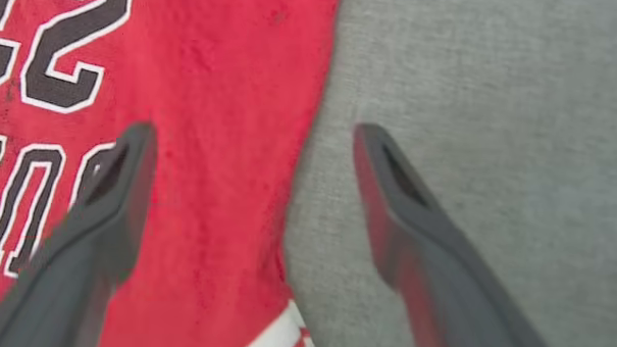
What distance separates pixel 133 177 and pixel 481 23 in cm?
16.3

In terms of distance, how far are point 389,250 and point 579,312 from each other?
135 millimetres

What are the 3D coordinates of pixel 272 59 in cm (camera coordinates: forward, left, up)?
(20.4, 1.5, 4.8)

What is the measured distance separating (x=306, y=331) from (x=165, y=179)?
0.081 m

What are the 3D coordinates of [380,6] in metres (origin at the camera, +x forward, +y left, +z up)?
(0.203, -0.030, 0.069)

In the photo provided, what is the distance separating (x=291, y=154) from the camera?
202mm

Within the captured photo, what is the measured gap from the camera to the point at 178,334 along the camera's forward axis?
202 mm

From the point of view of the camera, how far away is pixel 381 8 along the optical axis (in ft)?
0.667

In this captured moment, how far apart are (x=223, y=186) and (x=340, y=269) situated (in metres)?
0.056

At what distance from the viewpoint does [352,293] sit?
20.0cm

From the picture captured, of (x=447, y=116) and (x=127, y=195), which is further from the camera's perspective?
(x=447, y=116)

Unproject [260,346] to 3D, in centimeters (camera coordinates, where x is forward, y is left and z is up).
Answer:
(19.4, 1.9, -6.4)

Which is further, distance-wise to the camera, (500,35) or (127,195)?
(500,35)

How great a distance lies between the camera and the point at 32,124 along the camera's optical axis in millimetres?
211

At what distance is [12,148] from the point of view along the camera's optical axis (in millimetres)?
211

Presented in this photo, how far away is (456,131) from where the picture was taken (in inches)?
7.83

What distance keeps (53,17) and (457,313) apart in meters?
0.215

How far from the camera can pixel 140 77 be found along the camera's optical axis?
20.8cm

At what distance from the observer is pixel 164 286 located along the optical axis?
0.204 metres

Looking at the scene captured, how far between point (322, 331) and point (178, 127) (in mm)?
99
